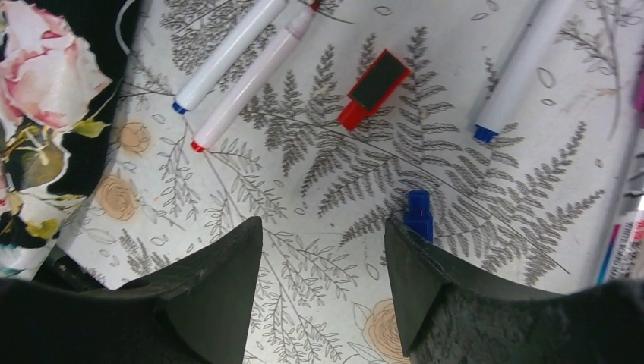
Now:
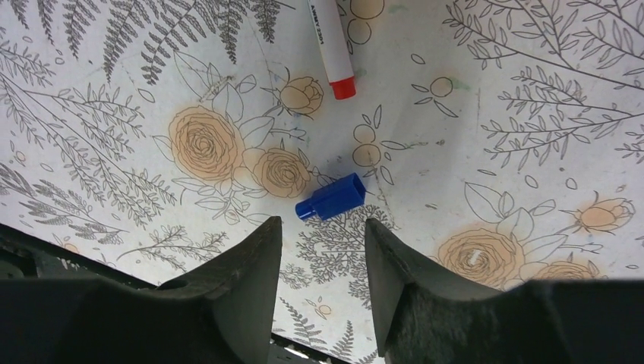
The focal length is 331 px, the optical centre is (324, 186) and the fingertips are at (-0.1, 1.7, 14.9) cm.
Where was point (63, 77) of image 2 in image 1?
[293, 223]
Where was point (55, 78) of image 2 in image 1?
[284, 221]
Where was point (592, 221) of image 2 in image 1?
out of view
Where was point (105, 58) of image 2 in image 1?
[351, 229]
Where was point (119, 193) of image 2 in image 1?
[280, 330]
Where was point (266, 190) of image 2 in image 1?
out of view
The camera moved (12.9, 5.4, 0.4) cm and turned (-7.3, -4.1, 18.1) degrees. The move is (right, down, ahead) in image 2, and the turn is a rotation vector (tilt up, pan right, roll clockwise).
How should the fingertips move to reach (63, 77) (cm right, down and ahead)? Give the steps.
Match in image 1: (293, 223)
Lens distortion: small
With the camera's turn undone = (293, 223) rotated by (7.3, 4.1, -18.1) degrees = (323, 185)
Shift in x = 323 − 63 = 260 px
Pixels from centre = 323 − 324 = -1 px
Depth = (focal length × move right − pixels from centre × move ahead) / shift = (331 × 12.9 − (-1) × 0.4) / 260 = (4269.9 − (-0.4)) / 260 = 4270.3 / 260 = 16.4 cm
Right of the camera ≈ -13.2 cm
Down from the camera ≈ -5.5 cm
From the fingertips = (right, down, depth) − fingertips = (-13.2, -5.5, 16.4) − (-0.1, 1.7, 14.9) = (-13.1, -7.2, 1.5) cm
Would the fingertips close on that exact spot? no
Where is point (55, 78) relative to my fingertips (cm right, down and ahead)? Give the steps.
Match in image 1: (284, 221)
Lens distortion: small
With the camera's turn undone = (284, 221) rotated by (7.3, 4.1, -18.1) degrees = (314, 186)
Shift in x = 314 − 55 = 259 px
Pixels from centre = 314 − 324 = -10 px
Depth = (focal length × move right − pixels from centre × move ahead) / shift = (331 × 12.9 − (-10) × 0.4) / 259 = (4269.9 − (-4)) / 259 = 4273.9 / 259 = 16.5 cm
Right of the camera ≈ -13.6 cm
Down from the camera ≈ -5.5 cm
From the fingertips = (right, down, depth) − fingertips = (-13.6, -5.5, 16.5) − (-0.1, 1.7, 14.9) = (-13.5, -7.2, 1.6) cm
Would the fingertips close on that exact spot? no
